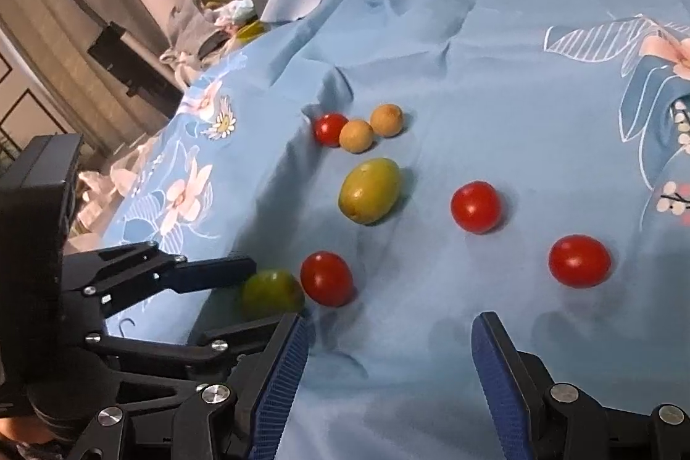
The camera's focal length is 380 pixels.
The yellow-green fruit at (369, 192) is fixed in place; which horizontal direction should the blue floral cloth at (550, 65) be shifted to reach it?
left
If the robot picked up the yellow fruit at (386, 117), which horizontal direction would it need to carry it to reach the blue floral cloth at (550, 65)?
right
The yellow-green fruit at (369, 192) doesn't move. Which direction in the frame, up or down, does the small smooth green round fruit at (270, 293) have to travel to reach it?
up
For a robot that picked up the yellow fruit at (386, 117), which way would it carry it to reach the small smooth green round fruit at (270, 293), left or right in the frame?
left
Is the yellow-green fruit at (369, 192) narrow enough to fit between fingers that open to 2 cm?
no
